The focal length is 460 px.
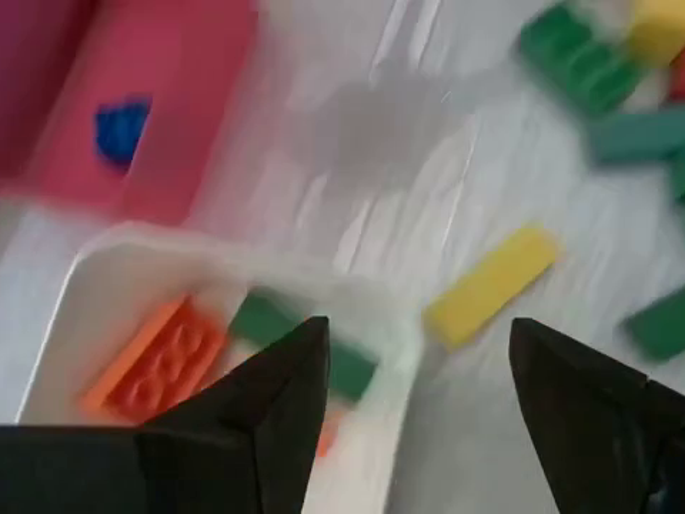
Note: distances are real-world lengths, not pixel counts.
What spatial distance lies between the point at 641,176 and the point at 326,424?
0.212m

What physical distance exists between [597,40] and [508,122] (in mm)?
60

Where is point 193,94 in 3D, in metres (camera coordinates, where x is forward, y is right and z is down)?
(0.243, -0.077, -0.084)

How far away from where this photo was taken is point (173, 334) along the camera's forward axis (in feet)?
0.725

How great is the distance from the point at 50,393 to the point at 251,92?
195 mm

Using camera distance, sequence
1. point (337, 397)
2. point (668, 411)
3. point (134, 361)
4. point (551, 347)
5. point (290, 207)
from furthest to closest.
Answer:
point (290, 207), point (337, 397), point (134, 361), point (551, 347), point (668, 411)

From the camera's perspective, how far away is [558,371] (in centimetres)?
7.8

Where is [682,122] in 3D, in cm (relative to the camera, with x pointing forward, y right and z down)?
(22.7, 17.5, -6.9)

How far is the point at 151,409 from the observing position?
0.207m

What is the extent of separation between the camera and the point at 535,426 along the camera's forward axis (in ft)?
0.289

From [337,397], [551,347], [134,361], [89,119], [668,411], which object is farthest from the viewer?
[89,119]

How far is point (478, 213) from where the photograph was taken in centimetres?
24.8

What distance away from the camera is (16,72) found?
10.80 inches

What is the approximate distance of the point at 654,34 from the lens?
0.241 m

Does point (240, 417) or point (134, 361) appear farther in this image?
point (134, 361)

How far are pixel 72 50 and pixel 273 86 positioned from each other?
0.446 ft

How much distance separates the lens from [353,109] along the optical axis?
274mm

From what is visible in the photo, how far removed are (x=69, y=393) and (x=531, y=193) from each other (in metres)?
0.239

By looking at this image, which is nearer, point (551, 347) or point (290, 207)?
point (551, 347)

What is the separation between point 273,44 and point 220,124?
6.2 centimetres

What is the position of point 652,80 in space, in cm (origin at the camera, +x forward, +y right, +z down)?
(25.0, 17.5, -9.9)

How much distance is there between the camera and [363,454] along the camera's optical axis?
0.227 m

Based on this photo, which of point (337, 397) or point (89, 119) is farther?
point (89, 119)
